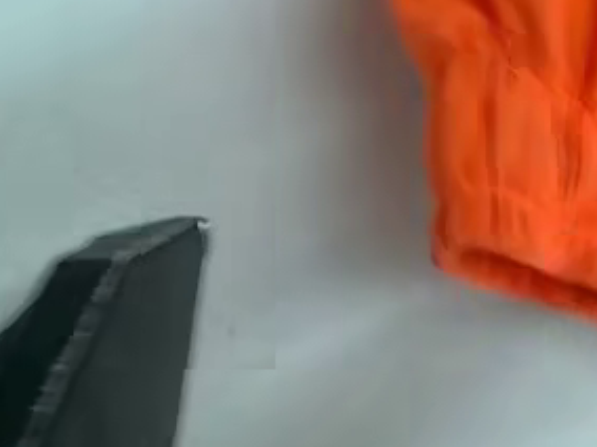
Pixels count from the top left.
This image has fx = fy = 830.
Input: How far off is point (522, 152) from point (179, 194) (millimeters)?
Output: 51
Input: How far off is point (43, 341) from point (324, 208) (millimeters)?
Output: 67
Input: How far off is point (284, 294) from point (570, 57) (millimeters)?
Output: 56
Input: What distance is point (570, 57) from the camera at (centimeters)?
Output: 11.6
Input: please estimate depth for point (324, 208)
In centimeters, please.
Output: 13.1
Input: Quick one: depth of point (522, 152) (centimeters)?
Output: 10.8
